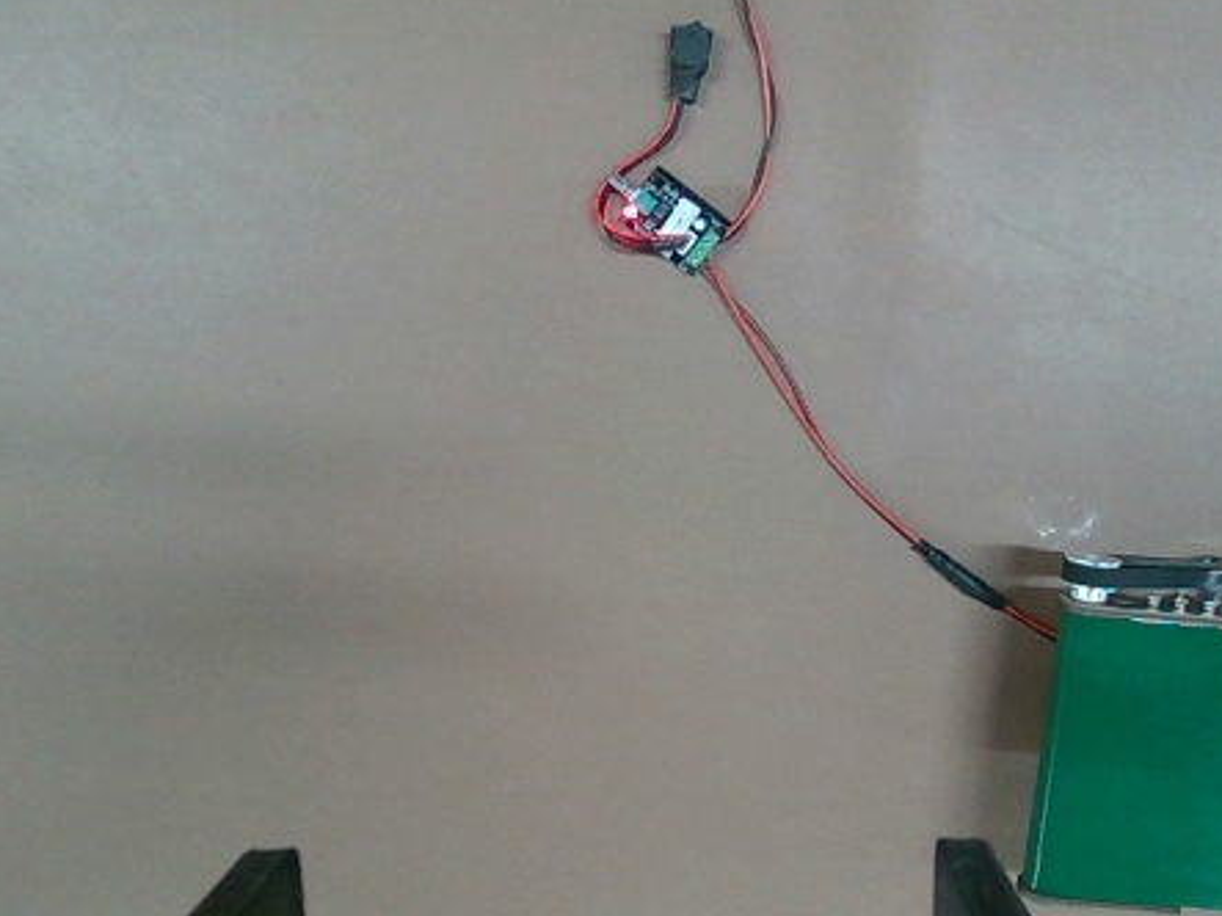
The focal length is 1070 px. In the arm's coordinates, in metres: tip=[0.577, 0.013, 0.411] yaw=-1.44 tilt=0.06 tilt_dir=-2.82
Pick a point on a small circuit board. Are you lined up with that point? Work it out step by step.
Small circuit board: pixel (668, 211)
Spot straight below the gripper: (665, 467)
Error right in the image ≈ 0.005 m
Error up in the image ≈ 0.135 m
Image right, in the arm's axes = (cos(yaw), sin(yaw)) = (cos(-1.44), sin(-1.44)) = (0.130, -0.991)
Image up, in the arm's axes = (-sin(yaw), cos(yaw)) = (0.991, 0.130)
Move = error right × image right + error up × image up = 0.005 × (0.130, -0.991) + 0.135 × (0.991, 0.130) = (0.134, 0.013) m
New position = tip + move = (0.577, 0.013) + (0.134, 0.013) = (0.711, 0.026) m
Length of the move = √(0.134² + 0.013²) = 0.135 m
Lined up (within 0.02 m)? 0.135 ≥ 0.02, so no
